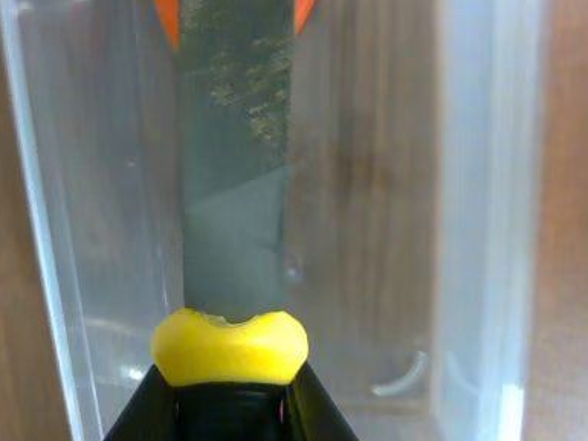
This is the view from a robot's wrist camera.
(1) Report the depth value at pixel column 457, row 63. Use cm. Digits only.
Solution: 25.5
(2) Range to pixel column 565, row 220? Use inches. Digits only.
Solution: 10.5
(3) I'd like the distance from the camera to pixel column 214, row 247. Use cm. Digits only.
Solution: 7.6
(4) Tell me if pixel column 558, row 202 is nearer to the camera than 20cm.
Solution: No.
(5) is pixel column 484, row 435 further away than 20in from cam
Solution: No.
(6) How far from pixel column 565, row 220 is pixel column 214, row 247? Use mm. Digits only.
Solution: 242
